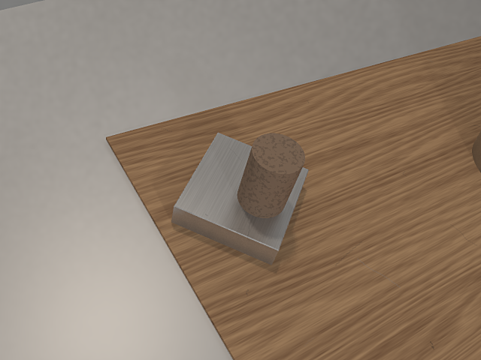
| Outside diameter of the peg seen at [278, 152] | 1.2 inches |
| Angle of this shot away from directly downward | 41° |
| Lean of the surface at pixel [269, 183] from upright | 0° |
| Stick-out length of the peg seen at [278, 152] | 1.6 inches |
